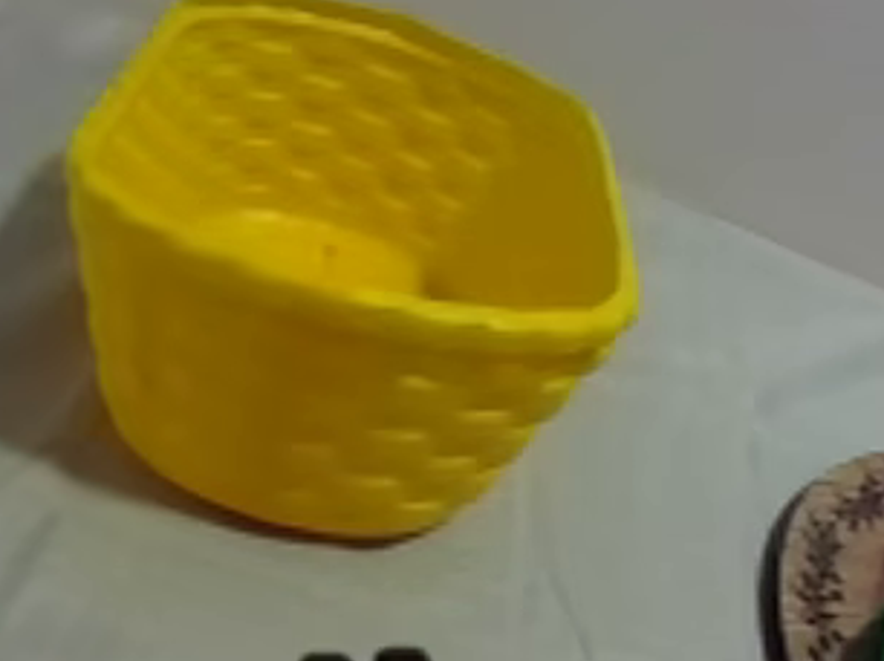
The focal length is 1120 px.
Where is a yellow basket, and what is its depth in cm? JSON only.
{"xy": [353, 235], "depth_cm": 53.8}
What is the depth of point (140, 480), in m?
0.389
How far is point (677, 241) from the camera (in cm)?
64.7
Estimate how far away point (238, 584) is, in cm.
36.7
